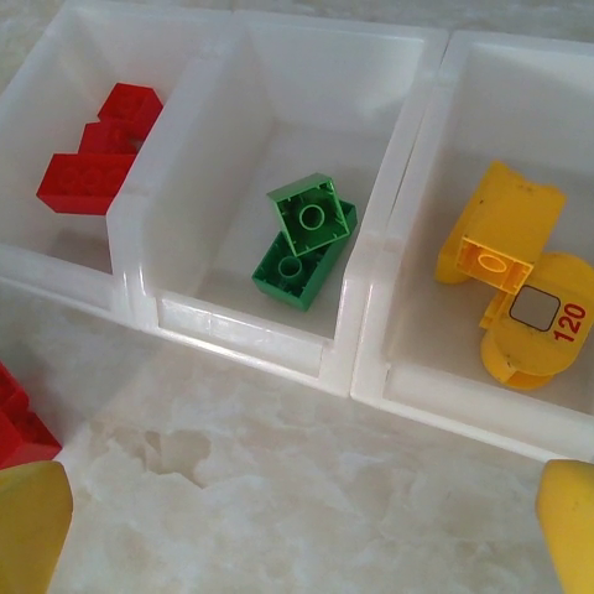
From the wrist camera's view, if the gripper slides left, is it moving toward or away from the red lego seen at (135,105)? toward
Along the camera's left-right direction, which way would the green lego seen at (308,209) have to move to get closer to the red lego seen at (135,105): right or left? left
Which way should a virtual pan shift the view, left or right, so that the yellow lego seen at (495,241) drifts toward the centre? right
In a left-right flipped copy of this image, is the yellow lego seen at (495,241) to the left or right of the gripper? left
